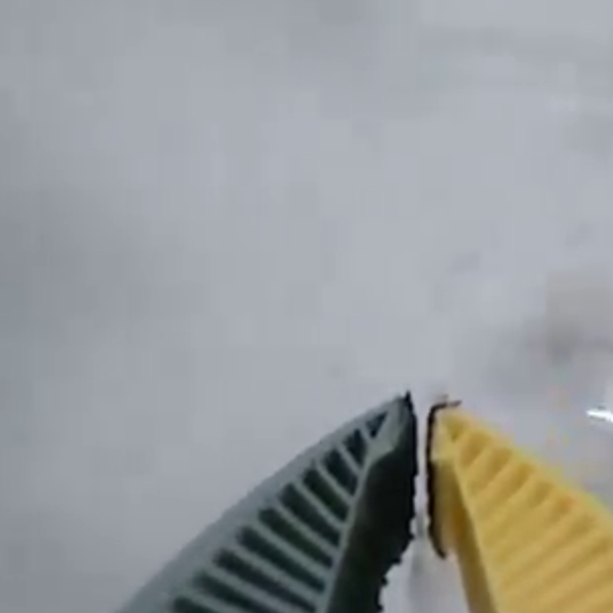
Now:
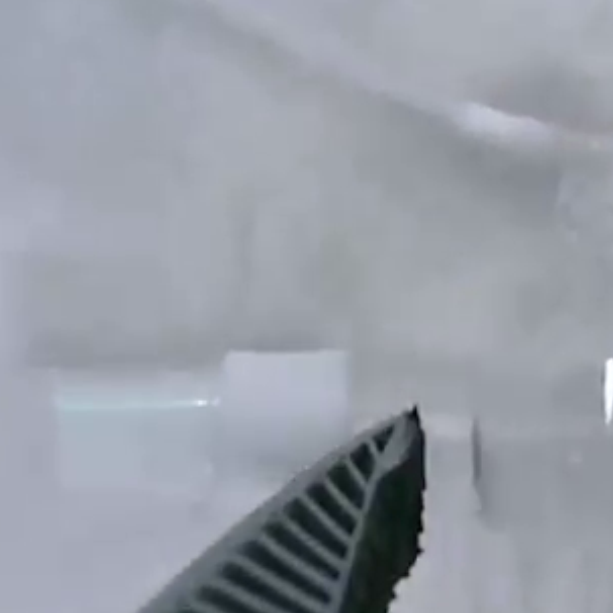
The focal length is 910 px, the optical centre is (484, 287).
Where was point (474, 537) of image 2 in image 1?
out of view
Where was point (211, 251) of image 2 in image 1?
out of view
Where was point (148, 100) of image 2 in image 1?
out of view
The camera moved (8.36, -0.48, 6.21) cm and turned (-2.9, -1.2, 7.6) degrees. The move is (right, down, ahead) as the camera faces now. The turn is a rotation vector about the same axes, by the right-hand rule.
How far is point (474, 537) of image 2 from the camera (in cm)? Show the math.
Same point in image 1: out of view, so can't triangulate
Depth by eye ≈ 14.3 cm
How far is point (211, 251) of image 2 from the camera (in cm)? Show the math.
Same point in image 1: out of view, so can't triangulate
Depth by eye ≈ 13.2 cm
